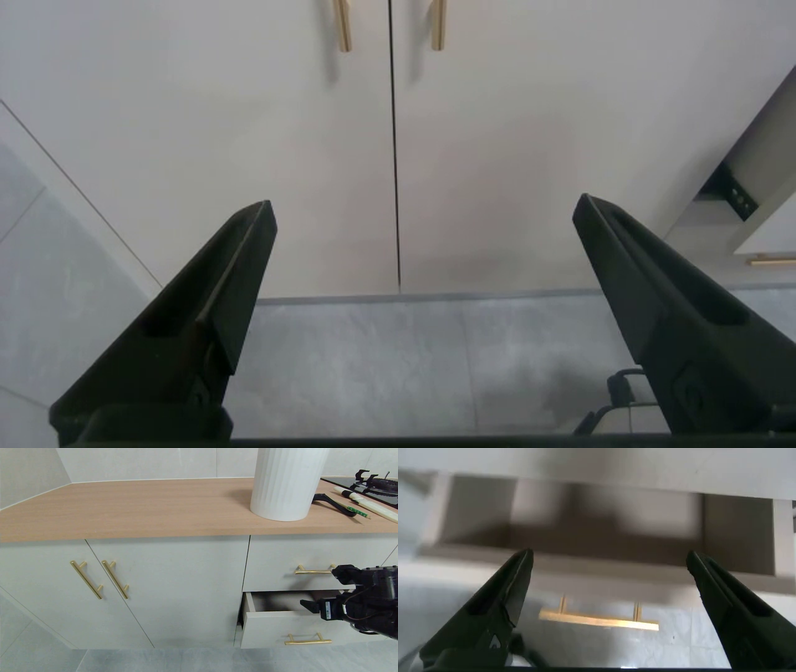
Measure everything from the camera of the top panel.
Input: Guess how far the spot at column 544, row 410 is from the lens.
Options: 55.0 inches | 25.7 inches
Output: 25.7 inches
Input: The floor seen at column 372, row 361 — depth?
Options: 18.6 inches | 27.5 inches
Output: 27.5 inches
Input: Which is closer to the camera if you compare the door handles seen at column 341, row 25 and the double doors seen at column 499, row 148?
Options: the door handles | the double doors
Output: the door handles
Input: Quick check: how far is the double doors seen at column 499, row 148 from the spot at column 400, row 194?
Options: 5.1 inches | 8.1 inches | 12.9 inches | 20.5 inches
Output: 5.1 inches
Input: What's the distance to the spot at column 434, row 250 from the camera position?
Options: 45.0 inches | 23.2 inches | 11.9 inches
Output: 23.2 inches
